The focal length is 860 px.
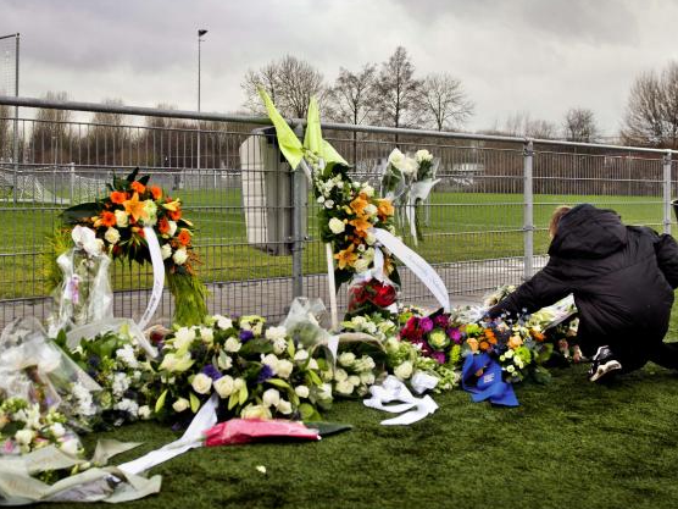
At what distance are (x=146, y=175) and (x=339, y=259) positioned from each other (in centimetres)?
126

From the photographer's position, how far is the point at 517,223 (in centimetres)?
775

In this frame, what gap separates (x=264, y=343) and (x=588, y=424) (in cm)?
154

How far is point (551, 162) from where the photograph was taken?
25.9ft

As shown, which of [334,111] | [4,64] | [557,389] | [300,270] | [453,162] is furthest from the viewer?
[334,111]

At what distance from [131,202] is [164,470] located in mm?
1712

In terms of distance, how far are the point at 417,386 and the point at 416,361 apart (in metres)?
0.23

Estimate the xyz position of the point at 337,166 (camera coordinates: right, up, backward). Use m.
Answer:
(-0.01, 0.54, -5.28)

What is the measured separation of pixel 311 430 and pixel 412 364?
114 centimetres

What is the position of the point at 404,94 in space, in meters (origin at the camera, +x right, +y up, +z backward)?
(3.25, 7.97, -42.67)

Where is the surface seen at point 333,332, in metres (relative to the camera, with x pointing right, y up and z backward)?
(-0.03, -0.42, -4.64)

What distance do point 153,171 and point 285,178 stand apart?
3.39ft

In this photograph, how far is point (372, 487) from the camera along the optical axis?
3029mm

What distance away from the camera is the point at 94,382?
3.71m

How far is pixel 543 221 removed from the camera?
26.0 ft

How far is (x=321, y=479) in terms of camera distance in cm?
310

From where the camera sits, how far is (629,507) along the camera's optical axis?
2.90m

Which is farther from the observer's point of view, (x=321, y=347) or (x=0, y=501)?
(x=321, y=347)

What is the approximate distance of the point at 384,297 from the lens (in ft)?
17.6

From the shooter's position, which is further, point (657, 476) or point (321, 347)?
point (321, 347)

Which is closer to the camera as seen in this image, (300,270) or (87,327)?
(87,327)

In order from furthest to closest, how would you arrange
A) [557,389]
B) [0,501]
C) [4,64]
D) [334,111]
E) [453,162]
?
1. [334,111]
2. [4,64]
3. [453,162]
4. [557,389]
5. [0,501]

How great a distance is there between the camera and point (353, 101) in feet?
136
